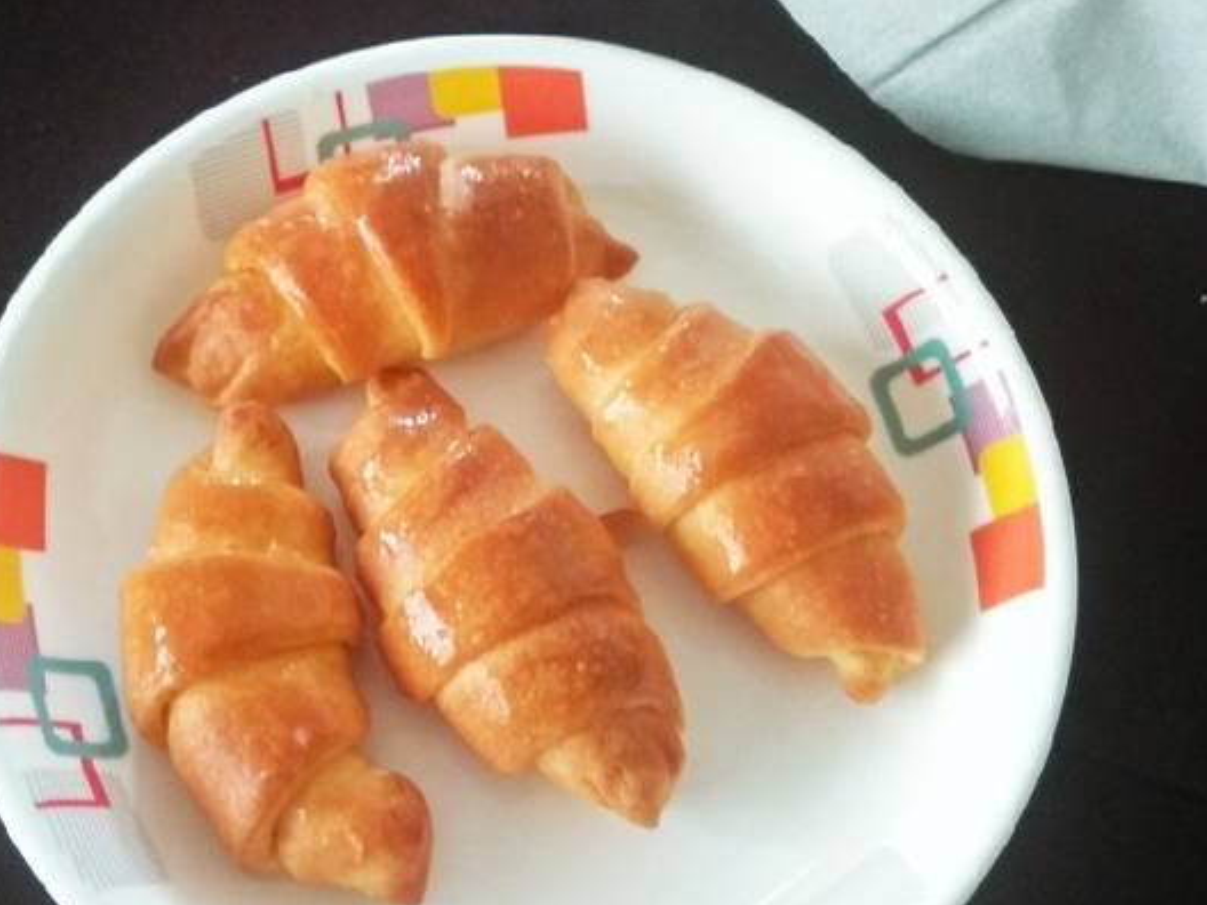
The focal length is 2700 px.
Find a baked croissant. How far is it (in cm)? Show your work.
Position in the image: (264, 673)
Edge pixels: (195, 458), (332, 883)
Span in pixels = sqrt((332 - 195)^2 + (883 - 458)^2) = 447 px
Actual span ≈ 8.0 cm
Distance from the camera = focal length * actual span / span in pixels = 2700 * 8.0 / 447 = 48.3 cm
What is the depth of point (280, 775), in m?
0.474
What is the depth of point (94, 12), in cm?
57.1
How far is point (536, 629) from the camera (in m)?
0.488
